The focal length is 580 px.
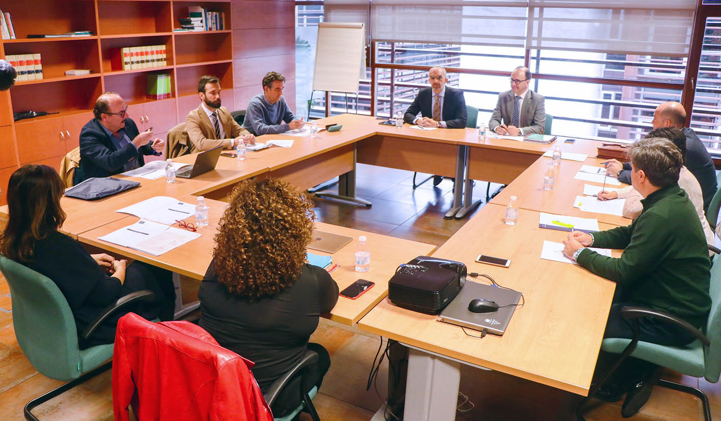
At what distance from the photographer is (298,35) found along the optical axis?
8.83m

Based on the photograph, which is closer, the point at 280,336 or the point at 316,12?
the point at 280,336

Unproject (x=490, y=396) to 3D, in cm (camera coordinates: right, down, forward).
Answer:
(67, 95, 296)

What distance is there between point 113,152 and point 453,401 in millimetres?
3023

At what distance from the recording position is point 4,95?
203 inches

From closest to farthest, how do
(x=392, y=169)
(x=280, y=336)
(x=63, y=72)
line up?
(x=280, y=336)
(x=63, y=72)
(x=392, y=169)

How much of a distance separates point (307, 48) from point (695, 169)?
618cm

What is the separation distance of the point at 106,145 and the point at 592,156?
3.91 meters

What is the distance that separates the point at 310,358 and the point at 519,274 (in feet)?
3.56

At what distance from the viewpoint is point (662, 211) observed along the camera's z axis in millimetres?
2510

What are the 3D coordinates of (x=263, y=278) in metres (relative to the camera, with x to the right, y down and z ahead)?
(-0.33, 0.23, 1.94)

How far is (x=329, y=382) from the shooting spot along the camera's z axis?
3066 millimetres

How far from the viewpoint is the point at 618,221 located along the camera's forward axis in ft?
11.0

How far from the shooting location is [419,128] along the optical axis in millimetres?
6000

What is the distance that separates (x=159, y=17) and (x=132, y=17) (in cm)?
35

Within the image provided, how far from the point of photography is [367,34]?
828cm

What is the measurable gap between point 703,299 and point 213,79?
3875 millimetres

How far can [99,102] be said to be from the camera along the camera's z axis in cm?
403

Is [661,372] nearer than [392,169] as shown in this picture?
Yes

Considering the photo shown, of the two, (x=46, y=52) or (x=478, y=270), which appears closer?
(x=478, y=270)

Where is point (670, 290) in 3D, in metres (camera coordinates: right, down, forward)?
(1.38, 0.35, 2.56)

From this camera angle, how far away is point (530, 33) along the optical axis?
285 inches

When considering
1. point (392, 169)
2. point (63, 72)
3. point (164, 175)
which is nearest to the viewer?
point (164, 175)
